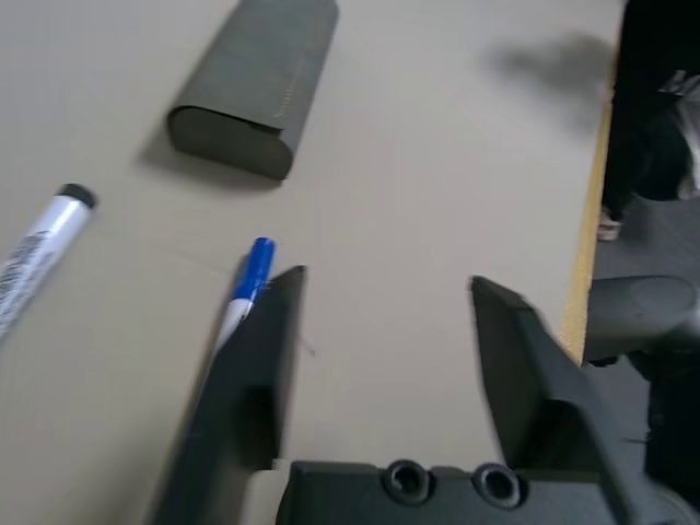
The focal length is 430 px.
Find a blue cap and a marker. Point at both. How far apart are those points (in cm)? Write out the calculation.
Blue cap: at (258, 263), depth: about 18.2 cm
Marker: at (57, 229), depth: about 16.0 cm
Difference in the image plane: about 7.2 cm
Depth difference = 18.2 - 16.0 = 2.2 cm
Straight-line distance = sqrt(difference in the image plane^2 + depth difference^2) = sqrt(7.2^2 + 2.2^2) = 7.5 cm
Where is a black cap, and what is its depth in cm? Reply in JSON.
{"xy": [79, 191], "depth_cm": 17.2}
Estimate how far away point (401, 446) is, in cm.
16.7
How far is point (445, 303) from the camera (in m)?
0.21
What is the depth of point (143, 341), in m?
0.16
